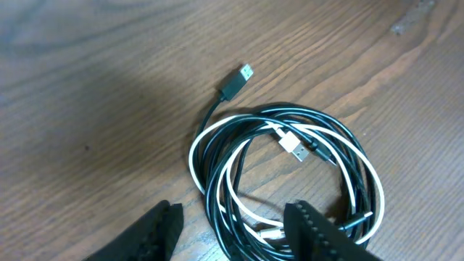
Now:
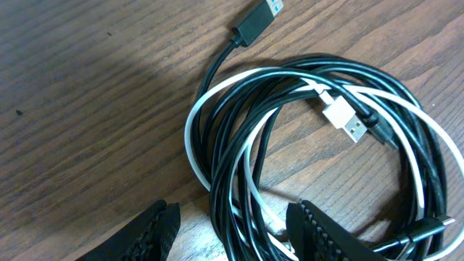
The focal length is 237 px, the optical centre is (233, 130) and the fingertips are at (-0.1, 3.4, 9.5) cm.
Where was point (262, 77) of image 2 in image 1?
[237, 121]
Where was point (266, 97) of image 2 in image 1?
[241, 133]
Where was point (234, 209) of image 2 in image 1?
[221, 207]
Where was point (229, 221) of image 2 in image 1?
[217, 215]
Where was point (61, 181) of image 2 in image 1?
[111, 190]
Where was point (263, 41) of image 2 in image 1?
[240, 96]
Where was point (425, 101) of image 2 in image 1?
[358, 132]
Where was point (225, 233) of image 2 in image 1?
[214, 224]
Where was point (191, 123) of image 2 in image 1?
[192, 152]
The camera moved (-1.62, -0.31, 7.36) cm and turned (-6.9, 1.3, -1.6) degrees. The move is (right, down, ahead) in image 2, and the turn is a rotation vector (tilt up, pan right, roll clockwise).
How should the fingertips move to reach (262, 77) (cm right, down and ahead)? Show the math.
Same point in image 1: (237, 121)
Lens distortion: small
With the camera's turn undone = (237, 121) rotated by (6.9, -1.3, 1.6) degrees = (232, 92)
Disparity in x = 232 − 262 = -30 px
Pixels from centre = 232 − 233 = -1 px
Depth = (focal length × move right − pixels from centre × move ahead) / disparity = (237 × (-1.62) − (-1) × 7.36) / (-30) = (-383.94 − (-7.36)) / (-30) = -376.58 / (-30) = 12.6 cm
Right of the camera = (x − centre x) × depth / focal length = (262 − 233) × 12.6 / 237 = 1.5 cm
Down from the camera = (y − centre y) × depth / focal length = (77 − 130) × 12.6 / 237 = -2.8 cm
From the fingertips = (right, down, depth) − fingertips = (1.5, -2.8, 12.6) − (-0.1, 3.4, 9.5) = (1.6, -6.2, 3.1) cm
Between the fingers? no
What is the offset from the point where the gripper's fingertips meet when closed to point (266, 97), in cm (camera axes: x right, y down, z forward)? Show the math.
Same point in image 1: (241, 133)
Lens distortion: small
With the camera's turn undone = (241, 133) rotated by (6.9, -1.3, 1.6) degrees = (236, 105)
Disparity in x = 236 − 266 = -30 px
Pixels from centre = 236 − 233 = 3 px
Depth = (focal length × move right − pixels from centre × move ahead) / disparity = (237 × (-1.62) − 3 × 7.36) / (-30) = (-383.94 − 22.08) / (-30) = -406.02 / (-30) = 13.5 cm
Right of the camera = (x − centre x) × depth / focal length = (266 − 233) × 13.5 / 237 = 1.9 cm
Down from the camera = (y − centre y) × depth / focal length = (97 − 130) × 13.5 / 237 = -1.9 cm
From the fingertips = (right, down, depth) − fingertips = (1.9, -1.9, 13.5) − (-0.1, 3.4, 9.5) = (2.0, -5.3, 4.0) cm
Between the fingers? no
